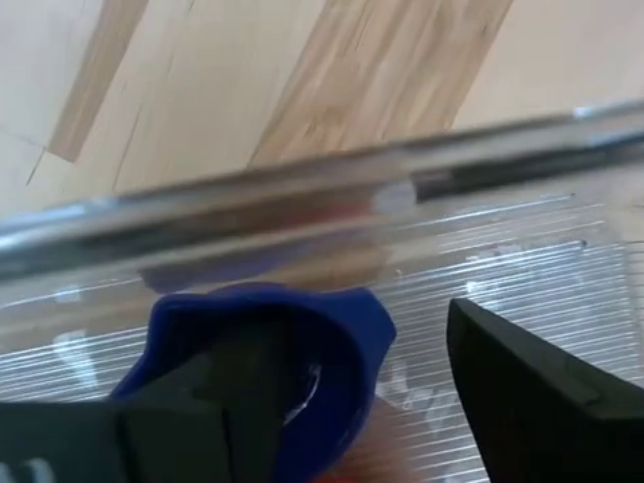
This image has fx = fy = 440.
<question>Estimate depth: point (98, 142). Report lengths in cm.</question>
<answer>I'd estimate 12.0 centimeters.</answer>
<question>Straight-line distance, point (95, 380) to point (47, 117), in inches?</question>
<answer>Straight line: 2.9 inches.</answer>
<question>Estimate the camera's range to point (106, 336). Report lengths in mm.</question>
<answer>123 millimeters from the camera.</answer>
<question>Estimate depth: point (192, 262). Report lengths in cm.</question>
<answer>Depth: 12.2 centimeters.</answer>
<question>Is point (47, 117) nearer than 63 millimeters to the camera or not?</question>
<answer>no</answer>
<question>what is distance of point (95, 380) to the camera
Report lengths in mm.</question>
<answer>124 millimeters.</answer>
